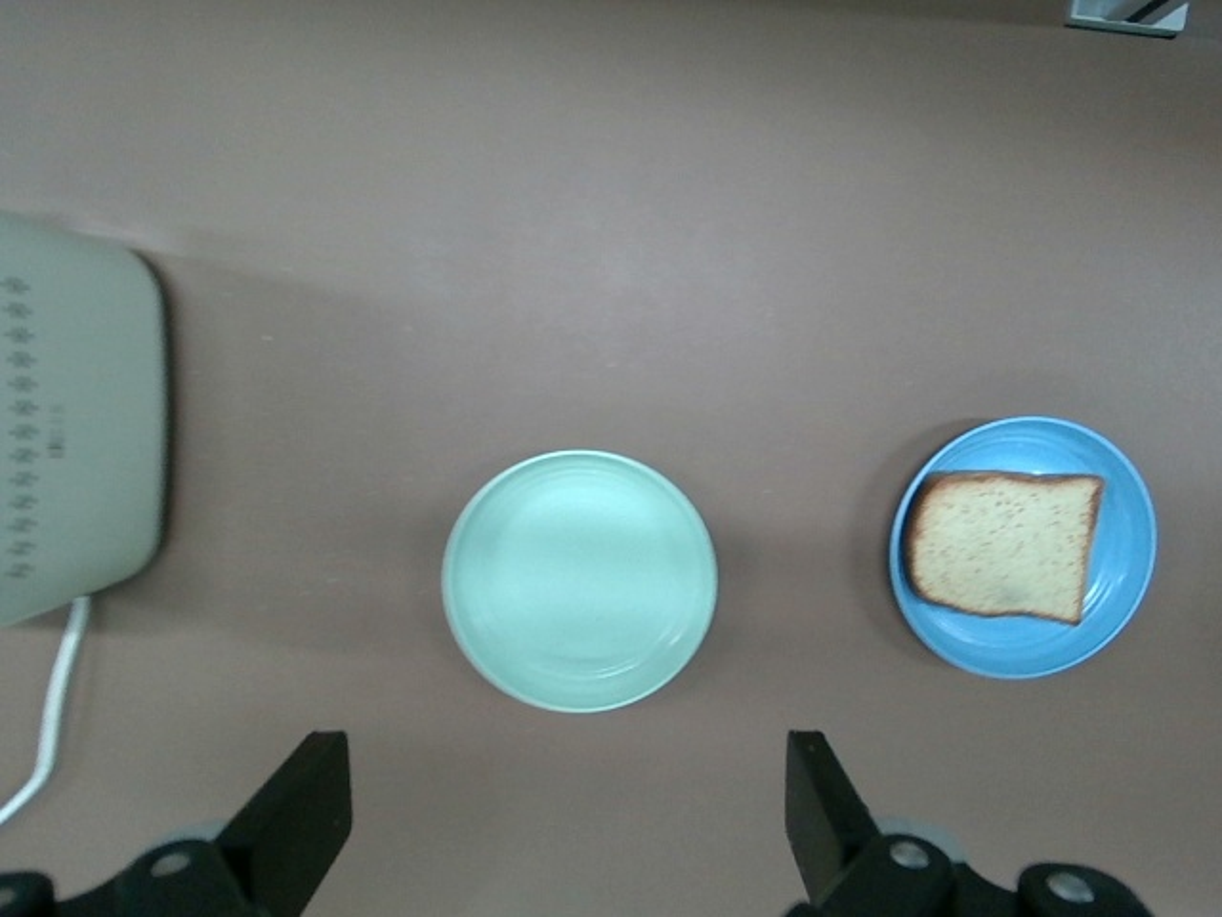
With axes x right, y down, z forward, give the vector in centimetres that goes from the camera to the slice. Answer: 28.0, 5.6, 54.0
